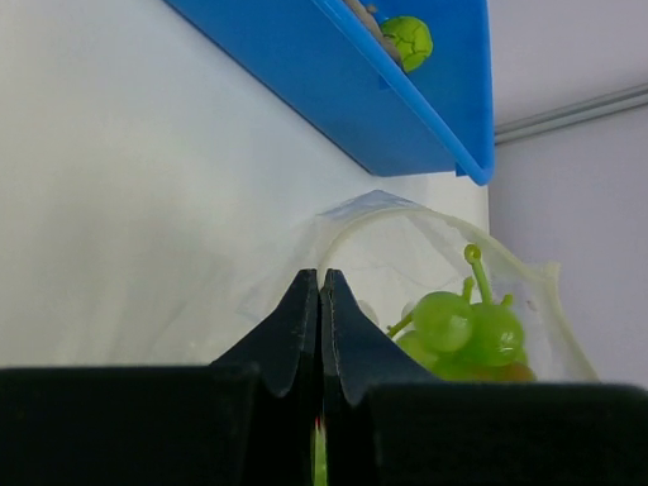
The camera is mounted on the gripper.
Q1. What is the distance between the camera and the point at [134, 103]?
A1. 33.1cm

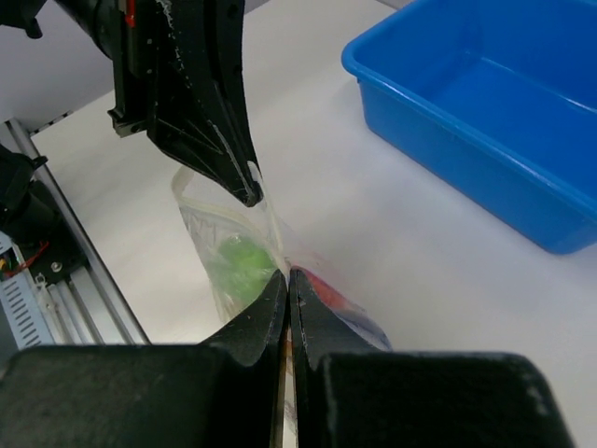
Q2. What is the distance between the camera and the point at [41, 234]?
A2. 50.9cm

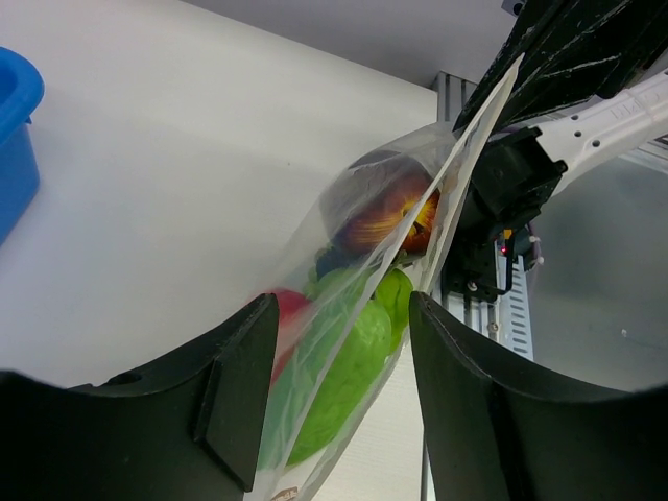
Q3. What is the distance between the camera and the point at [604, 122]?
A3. 40.3cm

